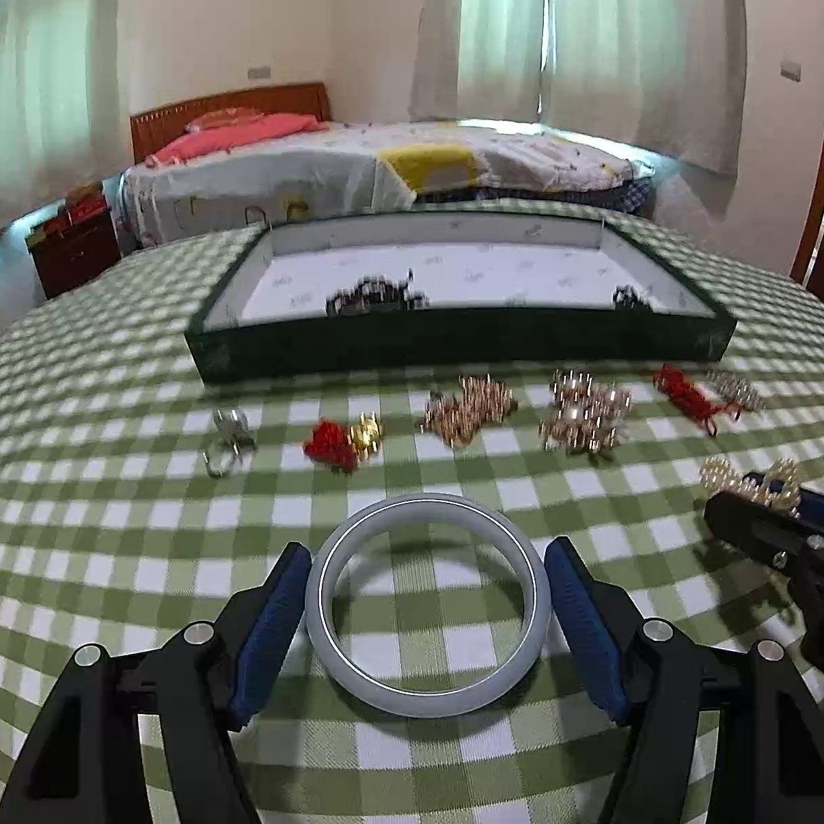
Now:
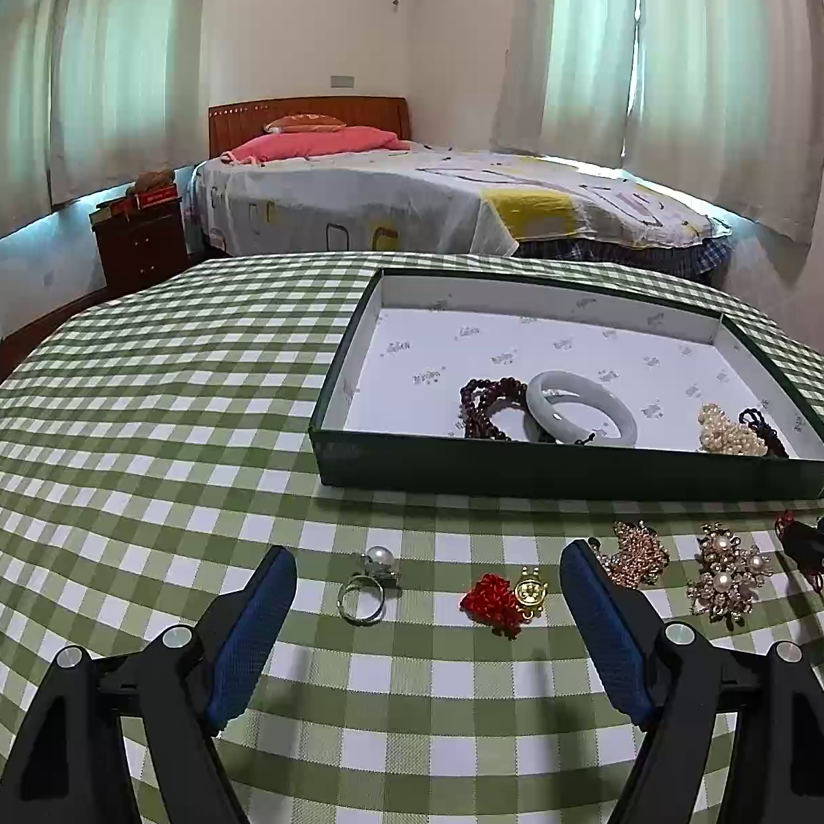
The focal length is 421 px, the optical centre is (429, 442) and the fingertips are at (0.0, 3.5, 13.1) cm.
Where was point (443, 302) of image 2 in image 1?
[327, 243]
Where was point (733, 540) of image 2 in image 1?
[585, 378]
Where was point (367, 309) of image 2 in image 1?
[255, 253]
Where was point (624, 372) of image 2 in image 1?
[493, 273]
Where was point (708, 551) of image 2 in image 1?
[559, 393]
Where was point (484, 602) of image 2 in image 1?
[322, 446]
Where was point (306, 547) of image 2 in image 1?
[187, 431]
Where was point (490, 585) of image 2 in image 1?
[327, 430]
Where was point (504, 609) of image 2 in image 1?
[339, 448]
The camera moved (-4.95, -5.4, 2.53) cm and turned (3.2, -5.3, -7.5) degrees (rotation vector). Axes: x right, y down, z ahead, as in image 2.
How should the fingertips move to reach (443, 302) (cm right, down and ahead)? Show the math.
In image 1: (327, 243)
Lens distortion: too large to triangulate
Depth ~ 33.7 cm
Right of the camera ~ 1.1 cm
Down from the camera ~ -11.7 cm
Offset = (right, down, depth) - fingertips = (1.1, -11.7, 33.7) - (0.0, 3.5, 13.1) = (1.1, -15.2, 20.6) cm
Would closing now pinch that exact spot? no
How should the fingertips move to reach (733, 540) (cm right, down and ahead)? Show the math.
In image 1: (585, 378)
Lens distortion: too large to triangulate
Depth ~ 15.6 cm
Right of the camera ~ 14.3 cm
Down from the camera ~ 4.7 cm
Offset = (right, down, depth) - fingertips = (14.3, 4.7, 15.6) - (0.0, 3.5, 13.1) = (14.3, 1.2, 2.5) cm
Would closing now pinch that exact spot? no
